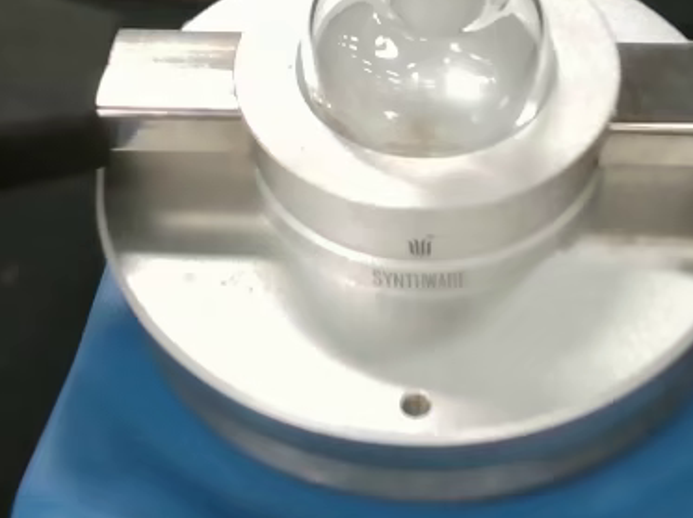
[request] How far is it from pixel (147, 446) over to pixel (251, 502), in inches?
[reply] The distance is about 1.1 inches.
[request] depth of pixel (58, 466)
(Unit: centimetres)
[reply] I'd say 26.4 centimetres.
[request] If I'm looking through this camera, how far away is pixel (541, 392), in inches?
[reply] 9.3 inches, roughly.
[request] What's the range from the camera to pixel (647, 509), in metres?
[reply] 0.252 metres.
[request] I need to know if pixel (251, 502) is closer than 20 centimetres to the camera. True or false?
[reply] False
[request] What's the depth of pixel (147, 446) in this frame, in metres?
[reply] 0.268 metres.
